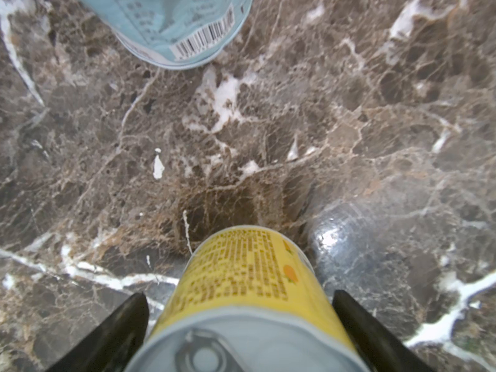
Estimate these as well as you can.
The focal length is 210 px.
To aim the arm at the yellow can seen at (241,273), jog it 0cm right and 3cm up.
